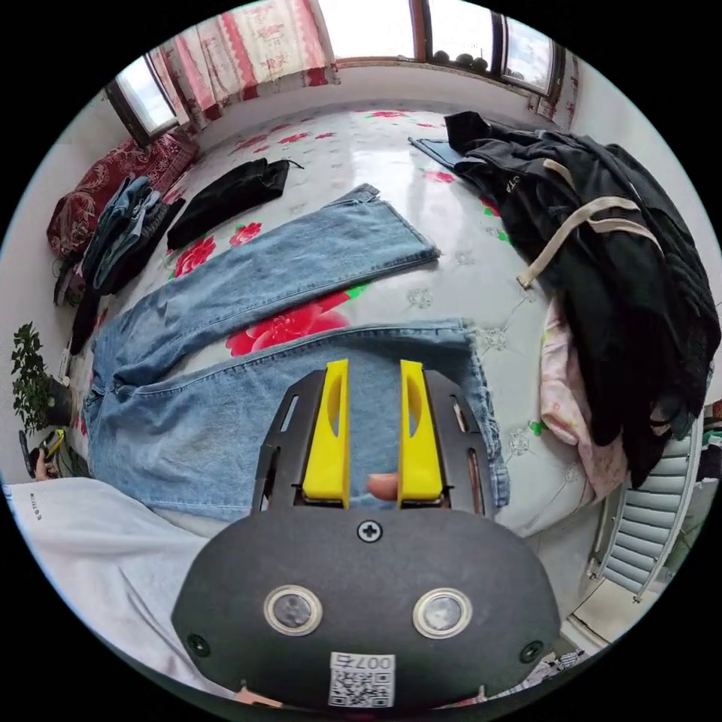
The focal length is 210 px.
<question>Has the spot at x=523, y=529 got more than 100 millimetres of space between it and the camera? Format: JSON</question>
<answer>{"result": true}</answer>
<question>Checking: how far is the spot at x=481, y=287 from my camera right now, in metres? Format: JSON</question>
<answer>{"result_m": 0.275}</answer>
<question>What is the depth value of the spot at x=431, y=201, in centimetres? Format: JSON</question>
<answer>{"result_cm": 34.0}</answer>
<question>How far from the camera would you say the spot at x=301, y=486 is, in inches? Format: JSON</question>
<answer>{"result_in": 2.4}</answer>
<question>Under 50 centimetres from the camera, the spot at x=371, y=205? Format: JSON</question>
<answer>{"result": true}</answer>
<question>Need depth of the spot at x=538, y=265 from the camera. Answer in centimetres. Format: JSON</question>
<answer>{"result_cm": 24.3}</answer>
